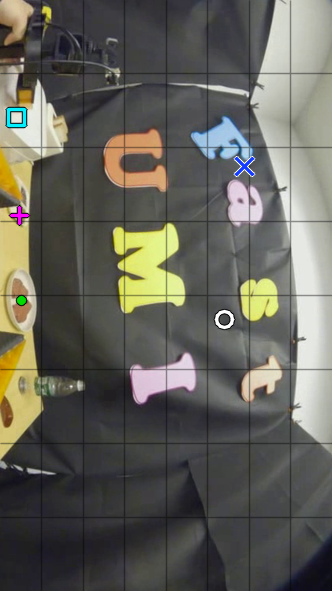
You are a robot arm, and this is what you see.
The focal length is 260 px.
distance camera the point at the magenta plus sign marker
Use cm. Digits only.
67
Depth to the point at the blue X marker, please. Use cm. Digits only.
111
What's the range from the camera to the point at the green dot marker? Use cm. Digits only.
67
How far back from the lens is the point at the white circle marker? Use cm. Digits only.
111
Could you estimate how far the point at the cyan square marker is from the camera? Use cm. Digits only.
29
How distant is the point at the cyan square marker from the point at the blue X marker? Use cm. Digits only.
117
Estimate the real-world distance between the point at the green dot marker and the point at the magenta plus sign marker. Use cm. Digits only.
28
